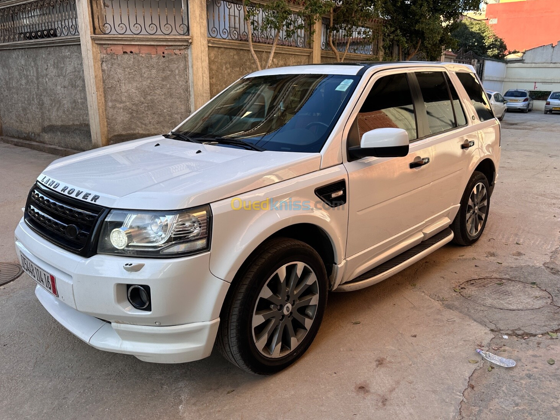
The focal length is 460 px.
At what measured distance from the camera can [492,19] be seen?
43261 millimetres

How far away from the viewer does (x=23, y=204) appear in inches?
258

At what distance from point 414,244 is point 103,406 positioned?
2.64m

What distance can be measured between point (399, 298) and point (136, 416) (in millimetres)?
2274

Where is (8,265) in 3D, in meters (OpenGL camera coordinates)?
(-2.68, -0.54, -4.55)

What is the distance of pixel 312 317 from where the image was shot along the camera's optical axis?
3002 mm

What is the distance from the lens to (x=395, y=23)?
15.0 meters

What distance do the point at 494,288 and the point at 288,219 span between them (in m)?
2.42

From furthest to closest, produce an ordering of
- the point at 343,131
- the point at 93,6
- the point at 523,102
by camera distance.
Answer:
the point at 523,102 > the point at 93,6 > the point at 343,131

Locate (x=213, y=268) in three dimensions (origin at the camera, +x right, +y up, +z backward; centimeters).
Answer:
(-35, -30, -237)

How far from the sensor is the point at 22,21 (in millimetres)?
10674

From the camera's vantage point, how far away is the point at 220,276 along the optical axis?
2.39m

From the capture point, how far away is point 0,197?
22.8 feet

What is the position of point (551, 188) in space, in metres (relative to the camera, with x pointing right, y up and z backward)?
(4.71, 0.37, -7.84)

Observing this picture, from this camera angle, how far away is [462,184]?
4.44 metres

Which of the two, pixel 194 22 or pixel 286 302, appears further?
pixel 194 22

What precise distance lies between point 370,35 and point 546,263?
10.8 metres

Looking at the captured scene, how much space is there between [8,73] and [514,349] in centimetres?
1271

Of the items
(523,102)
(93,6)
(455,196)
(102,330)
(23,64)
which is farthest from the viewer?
(523,102)

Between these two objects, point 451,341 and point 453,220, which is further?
point 453,220

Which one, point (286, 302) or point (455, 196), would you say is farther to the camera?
point (455, 196)

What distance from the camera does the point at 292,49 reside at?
11.1m

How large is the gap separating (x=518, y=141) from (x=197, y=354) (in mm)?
15011
